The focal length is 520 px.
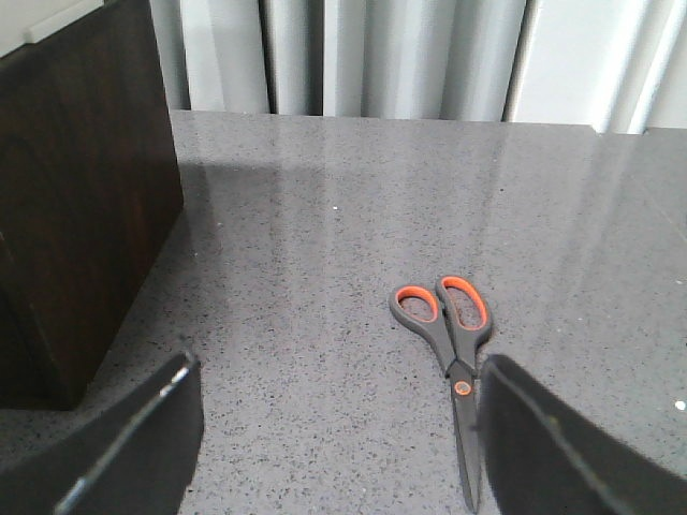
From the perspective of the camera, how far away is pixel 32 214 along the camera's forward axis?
0.281 meters

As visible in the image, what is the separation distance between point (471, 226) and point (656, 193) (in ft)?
0.752

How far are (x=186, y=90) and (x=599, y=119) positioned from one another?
1.876 feet

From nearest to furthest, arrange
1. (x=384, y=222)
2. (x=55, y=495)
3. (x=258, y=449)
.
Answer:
(x=55, y=495) < (x=258, y=449) < (x=384, y=222)

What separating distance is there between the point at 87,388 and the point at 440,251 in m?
0.307

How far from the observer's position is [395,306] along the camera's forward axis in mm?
414

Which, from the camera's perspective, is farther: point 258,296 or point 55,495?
point 258,296

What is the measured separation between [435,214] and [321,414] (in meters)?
0.268

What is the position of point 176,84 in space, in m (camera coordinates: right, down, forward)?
(-0.240, -0.227, 0.742)

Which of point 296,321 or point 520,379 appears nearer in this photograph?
point 520,379

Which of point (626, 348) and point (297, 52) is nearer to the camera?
point (626, 348)

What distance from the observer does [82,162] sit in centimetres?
32.7

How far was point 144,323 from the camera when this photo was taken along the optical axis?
40.3 centimetres

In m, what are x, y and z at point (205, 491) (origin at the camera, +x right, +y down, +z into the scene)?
(-0.080, 0.139, 0.299)

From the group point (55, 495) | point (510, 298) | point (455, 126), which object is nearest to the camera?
point (55, 495)

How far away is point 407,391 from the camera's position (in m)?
0.360

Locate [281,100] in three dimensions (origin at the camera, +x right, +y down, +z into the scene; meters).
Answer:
(-0.091, -0.203, 0.732)

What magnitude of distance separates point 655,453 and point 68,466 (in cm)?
35.6

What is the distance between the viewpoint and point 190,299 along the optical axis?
42.6 centimetres

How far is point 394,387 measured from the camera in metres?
0.361

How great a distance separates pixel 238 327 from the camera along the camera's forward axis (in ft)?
1.322

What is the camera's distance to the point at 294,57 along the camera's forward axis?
27.36 inches

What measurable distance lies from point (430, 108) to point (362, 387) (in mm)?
492
